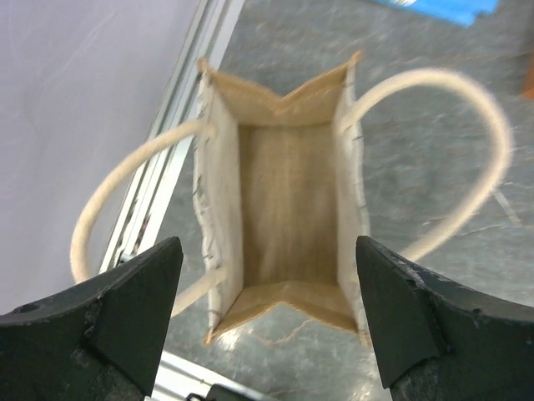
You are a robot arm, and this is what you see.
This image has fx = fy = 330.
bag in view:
yes
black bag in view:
no
